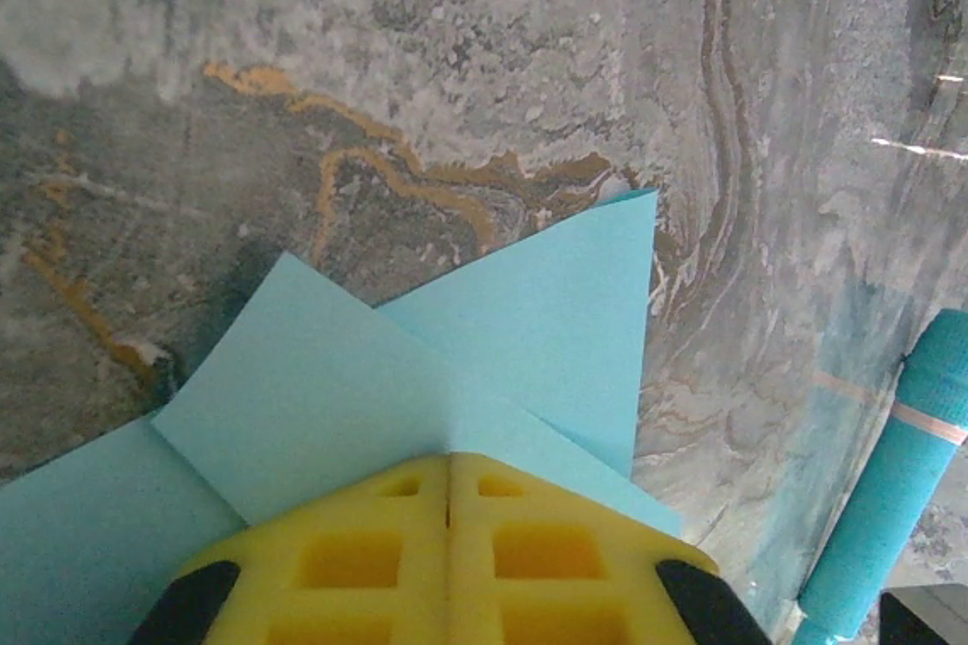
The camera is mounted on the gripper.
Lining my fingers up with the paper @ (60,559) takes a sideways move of 33 millimeters to the left.
